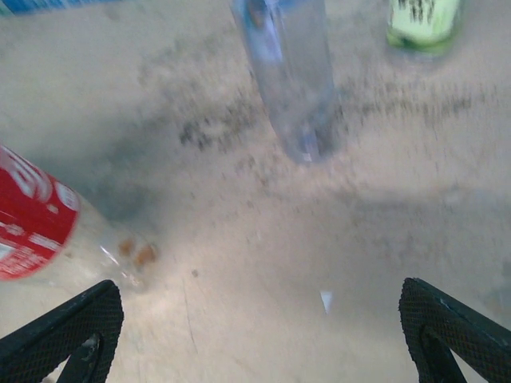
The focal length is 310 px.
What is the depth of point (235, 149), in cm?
33.1
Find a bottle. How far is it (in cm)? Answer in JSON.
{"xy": [283, 32], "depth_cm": 18.0}
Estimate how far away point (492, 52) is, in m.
0.31
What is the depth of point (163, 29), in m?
0.49
